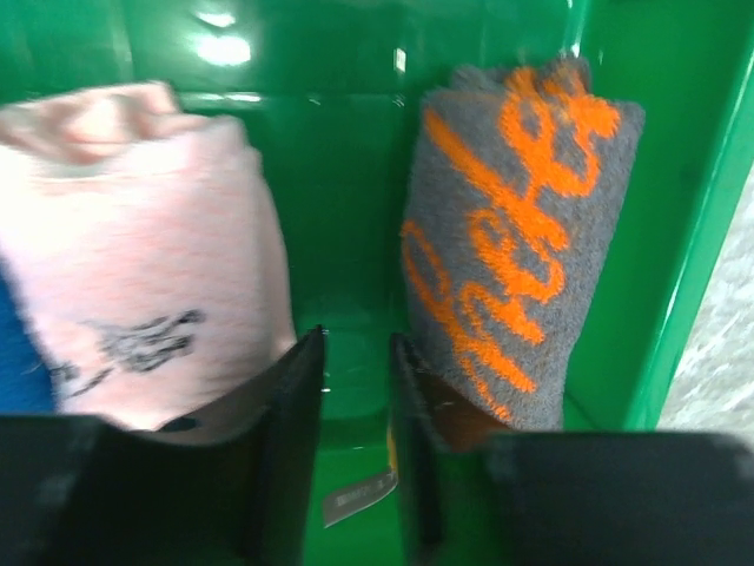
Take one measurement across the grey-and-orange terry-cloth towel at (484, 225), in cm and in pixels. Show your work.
True span ≈ 5.2 cm
Opposite edges: (407, 205), (604, 258)
Apparent span = sqrt((604 - 407)^2 + (258 - 205)^2) = 204 px
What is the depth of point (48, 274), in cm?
9.6
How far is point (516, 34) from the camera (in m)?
0.139
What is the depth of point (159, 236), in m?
0.097
